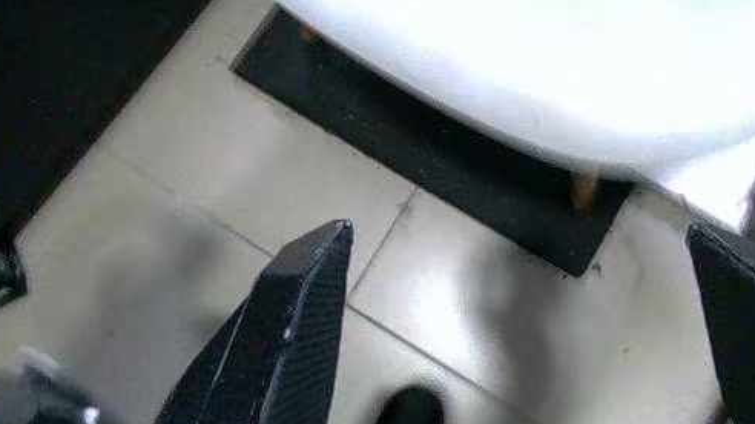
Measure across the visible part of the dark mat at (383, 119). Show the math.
True size ≈ 42.9 cm
Edges: (242, 49), (606, 231)
Size in pixels = √((606 - 242)² + (231 - 49)²) = 407 px
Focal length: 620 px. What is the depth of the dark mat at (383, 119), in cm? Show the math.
Distance from the camera = focal length · true size / size in pixels = 620 · 42.9 / 407 = 65.4 cm
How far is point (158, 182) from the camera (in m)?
0.736
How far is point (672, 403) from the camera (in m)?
0.622
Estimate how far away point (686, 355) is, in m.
0.632
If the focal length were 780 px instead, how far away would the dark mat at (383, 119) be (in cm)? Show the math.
Distance from the camera = focal length · true size / size in pixels = 780 · 42.9 / 407 = 82.2 cm
